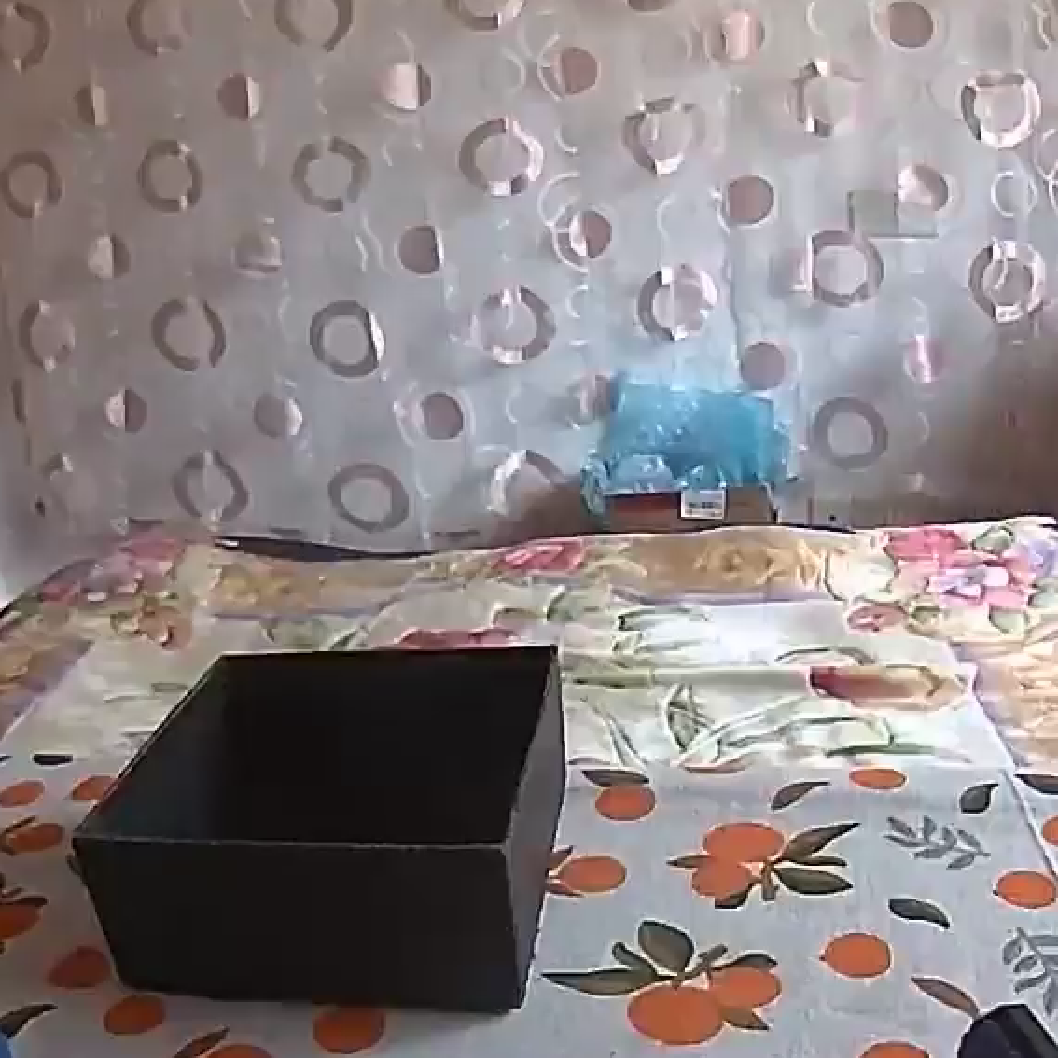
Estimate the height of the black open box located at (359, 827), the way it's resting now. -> 0.057 meters
